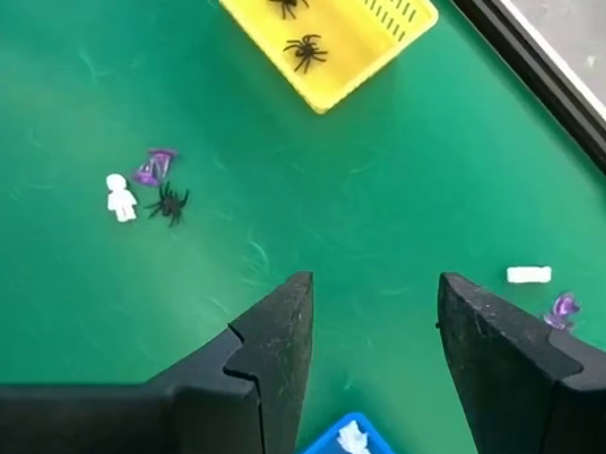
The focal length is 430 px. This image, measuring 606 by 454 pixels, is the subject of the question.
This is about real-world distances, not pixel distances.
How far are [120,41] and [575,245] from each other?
399 millimetres

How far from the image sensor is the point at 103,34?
1.160ft

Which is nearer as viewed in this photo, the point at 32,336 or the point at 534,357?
the point at 534,357

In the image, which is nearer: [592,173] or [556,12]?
[592,173]

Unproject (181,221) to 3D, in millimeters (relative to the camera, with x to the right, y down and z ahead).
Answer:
(-91, -4, 334)

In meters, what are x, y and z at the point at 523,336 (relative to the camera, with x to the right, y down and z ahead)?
(0.037, 0.018, 0.068)

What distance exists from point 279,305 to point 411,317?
258mm

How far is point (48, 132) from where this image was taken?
0.345 m

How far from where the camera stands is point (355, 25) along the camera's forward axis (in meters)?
0.345

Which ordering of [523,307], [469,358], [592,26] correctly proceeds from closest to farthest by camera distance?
[469,358]
[523,307]
[592,26]

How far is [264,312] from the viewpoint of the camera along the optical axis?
0.082 m

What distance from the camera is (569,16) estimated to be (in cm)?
121.8

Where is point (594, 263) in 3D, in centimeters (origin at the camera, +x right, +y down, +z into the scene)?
(23.5, 3.0, 32.3)

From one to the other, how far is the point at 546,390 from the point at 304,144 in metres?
0.298

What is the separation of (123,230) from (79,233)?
0.104ft

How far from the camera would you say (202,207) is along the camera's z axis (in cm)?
33.5

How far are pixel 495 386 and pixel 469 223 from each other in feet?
0.908

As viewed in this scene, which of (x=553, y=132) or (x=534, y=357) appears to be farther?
(x=553, y=132)

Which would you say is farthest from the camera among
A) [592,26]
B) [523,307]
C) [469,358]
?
[592,26]

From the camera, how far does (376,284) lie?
32.6 centimetres

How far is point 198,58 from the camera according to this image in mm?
350

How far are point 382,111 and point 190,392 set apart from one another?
329 millimetres

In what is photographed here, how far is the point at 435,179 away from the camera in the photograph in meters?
0.334
